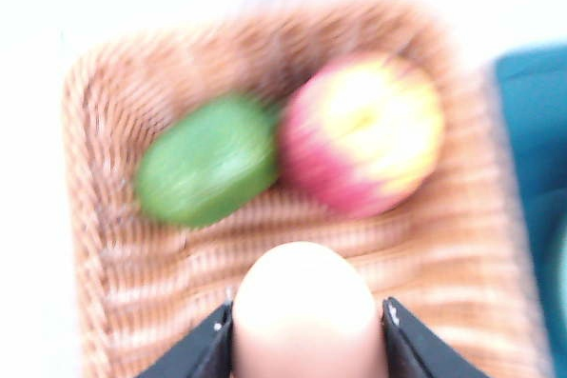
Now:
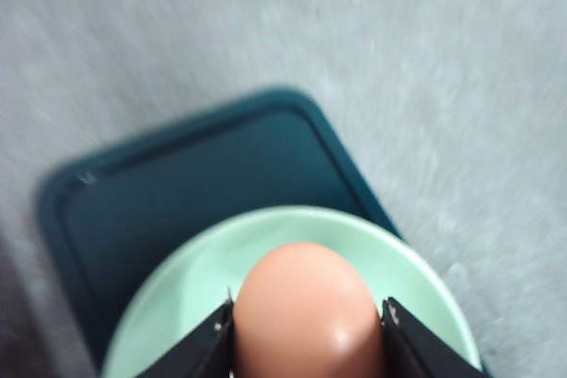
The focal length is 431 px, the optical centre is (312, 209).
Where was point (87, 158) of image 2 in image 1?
[510, 58]
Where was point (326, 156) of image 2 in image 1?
out of view
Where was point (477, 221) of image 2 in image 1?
out of view
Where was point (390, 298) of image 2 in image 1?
on the gripper
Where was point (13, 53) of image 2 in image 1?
out of view
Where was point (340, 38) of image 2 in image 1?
out of view
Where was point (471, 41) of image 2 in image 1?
out of view
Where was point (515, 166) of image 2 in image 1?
out of view
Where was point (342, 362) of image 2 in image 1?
moved
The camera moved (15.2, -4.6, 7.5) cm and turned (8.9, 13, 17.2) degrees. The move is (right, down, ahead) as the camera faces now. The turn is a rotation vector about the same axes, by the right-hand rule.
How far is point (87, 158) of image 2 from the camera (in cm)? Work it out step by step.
In image 1: (510, 58)
Lens distortion: small
Corrected for the turn = (510, 58) rotated by (-8.9, -13, -17.2) degrees = (359, 104)
Parallax in x = 359 − 87 = 272 px
Pixels from centre = 359 − 312 = 47 px
Depth = (focal length × move right − pixels from centre × move ahead) / parallax = (431 × 15.2 − 47 × 7.5) / 272 = (6551.2 − 352.5) / 272 = 6198.7 / 272 = 22.8 cm
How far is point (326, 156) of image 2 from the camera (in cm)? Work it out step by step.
In image 1: out of view, so can't triangulate
Estimated depth ≈ 25.8 cm
